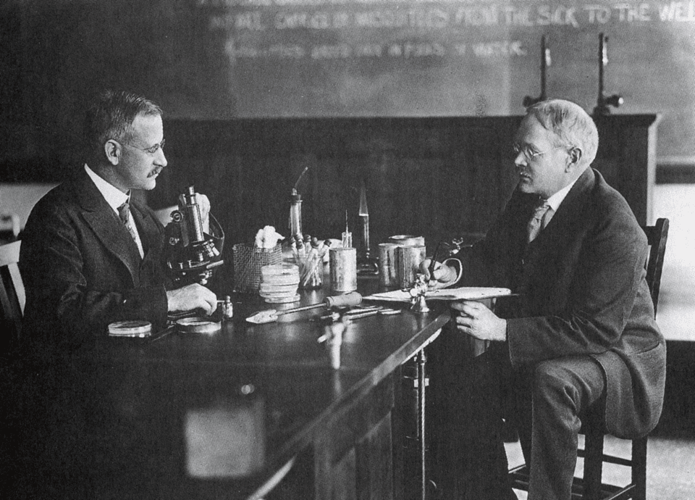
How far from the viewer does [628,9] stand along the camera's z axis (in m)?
6.27

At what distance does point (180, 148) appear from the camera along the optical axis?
4.25 m

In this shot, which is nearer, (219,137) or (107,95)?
(107,95)

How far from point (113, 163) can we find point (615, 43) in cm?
508

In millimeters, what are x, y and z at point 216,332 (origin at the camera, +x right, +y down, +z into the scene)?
(-310, 196, 1792)

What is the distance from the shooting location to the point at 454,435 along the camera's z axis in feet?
8.23

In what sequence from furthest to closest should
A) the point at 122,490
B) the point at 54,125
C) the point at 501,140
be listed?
the point at 54,125 > the point at 501,140 > the point at 122,490

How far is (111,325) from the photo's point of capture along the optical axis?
1762 millimetres

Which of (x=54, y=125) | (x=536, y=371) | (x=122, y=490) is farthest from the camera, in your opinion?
(x=54, y=125)

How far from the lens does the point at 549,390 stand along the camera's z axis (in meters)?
2.01

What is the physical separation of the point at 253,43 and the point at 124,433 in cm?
532

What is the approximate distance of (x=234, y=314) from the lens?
201cm

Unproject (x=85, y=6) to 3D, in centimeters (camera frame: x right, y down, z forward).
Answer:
(-182, -169, 527)

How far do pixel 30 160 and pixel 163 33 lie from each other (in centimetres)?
137

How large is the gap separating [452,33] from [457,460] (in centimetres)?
453

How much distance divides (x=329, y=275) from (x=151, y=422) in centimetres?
147

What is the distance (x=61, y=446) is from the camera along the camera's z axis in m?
1.10

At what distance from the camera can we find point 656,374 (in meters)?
2.22

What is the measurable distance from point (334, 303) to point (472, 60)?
187 inches

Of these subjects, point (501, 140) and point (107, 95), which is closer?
point (107, 95)

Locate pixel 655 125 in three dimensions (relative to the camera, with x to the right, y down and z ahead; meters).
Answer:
(1.50, -0.60, 3.69)

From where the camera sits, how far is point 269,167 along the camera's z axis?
4.20 meters
